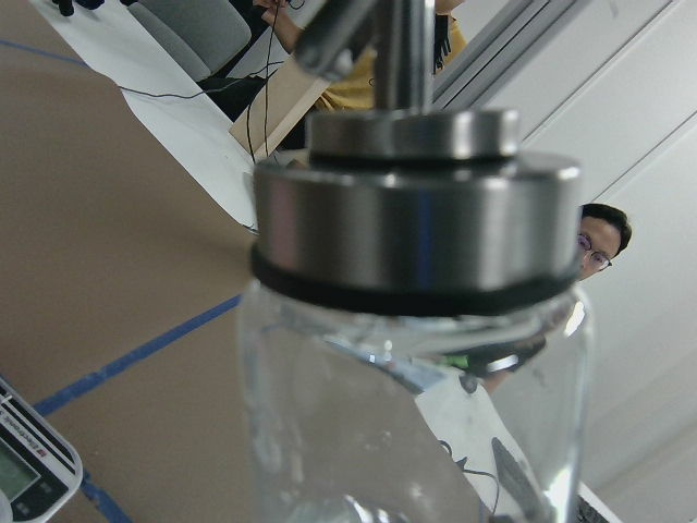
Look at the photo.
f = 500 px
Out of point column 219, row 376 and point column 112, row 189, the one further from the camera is point column 112, row 189.
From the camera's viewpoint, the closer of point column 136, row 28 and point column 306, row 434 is point column 306, row 434.
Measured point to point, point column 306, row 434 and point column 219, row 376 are 187 mm apart.
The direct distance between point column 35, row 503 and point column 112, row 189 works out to 352 mm.
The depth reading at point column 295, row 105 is 1251 mm.
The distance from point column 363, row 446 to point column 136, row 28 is 1421 mm.
